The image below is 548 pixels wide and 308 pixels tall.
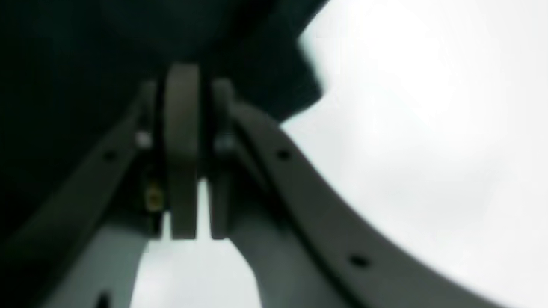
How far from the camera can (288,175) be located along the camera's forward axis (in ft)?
0.261

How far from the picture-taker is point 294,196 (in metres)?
0.074

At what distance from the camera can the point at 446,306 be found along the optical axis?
5.7 cm

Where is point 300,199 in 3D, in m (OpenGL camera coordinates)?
(0.004, -0.008, -0.074)

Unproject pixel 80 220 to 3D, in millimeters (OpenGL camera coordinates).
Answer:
(-31, -11, -63)

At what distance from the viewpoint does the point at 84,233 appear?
0.060 m

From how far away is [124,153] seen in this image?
3.16 inches

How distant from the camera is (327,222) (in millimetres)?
70

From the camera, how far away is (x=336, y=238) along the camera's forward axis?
6.6 cm

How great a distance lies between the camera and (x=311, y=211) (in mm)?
71

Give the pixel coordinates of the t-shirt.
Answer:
[18, 34]
